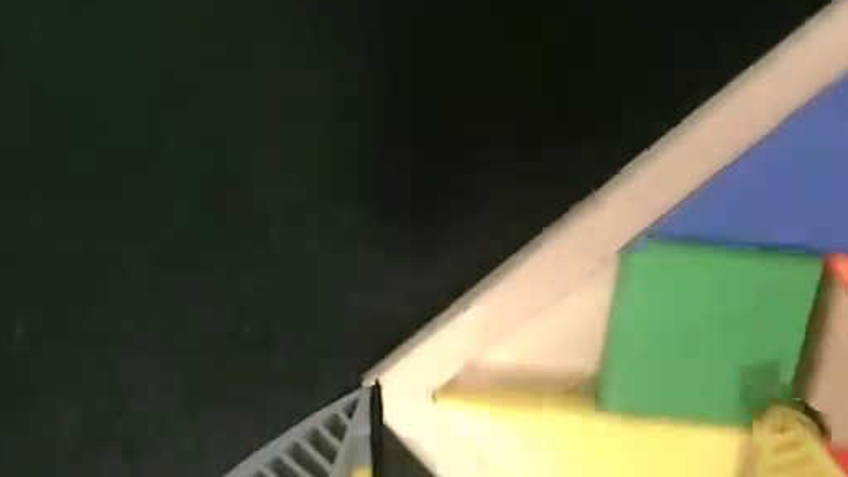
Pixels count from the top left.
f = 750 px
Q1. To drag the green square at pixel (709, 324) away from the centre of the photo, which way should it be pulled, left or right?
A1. right

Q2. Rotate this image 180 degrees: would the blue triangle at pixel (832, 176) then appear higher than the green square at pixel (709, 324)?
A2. no

